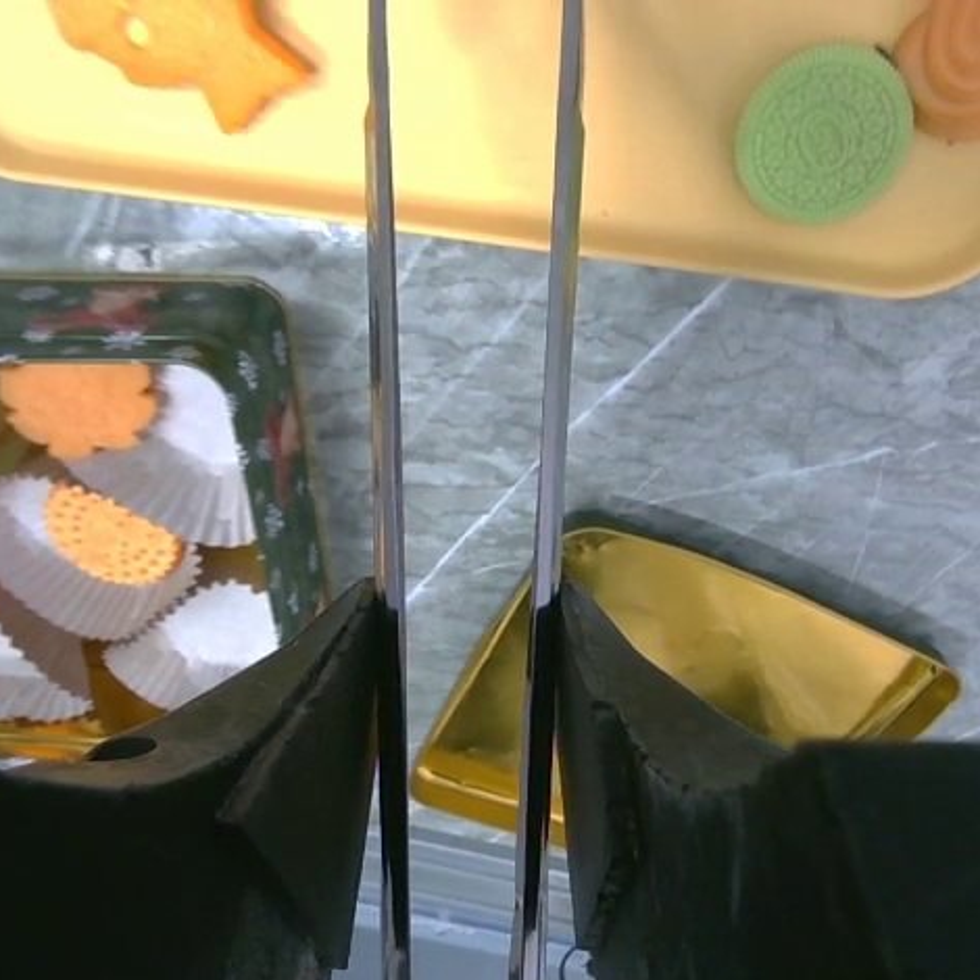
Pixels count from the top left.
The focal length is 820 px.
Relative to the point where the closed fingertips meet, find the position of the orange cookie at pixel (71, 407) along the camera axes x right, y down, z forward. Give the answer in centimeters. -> (-12.6, -4.6, 10.3)
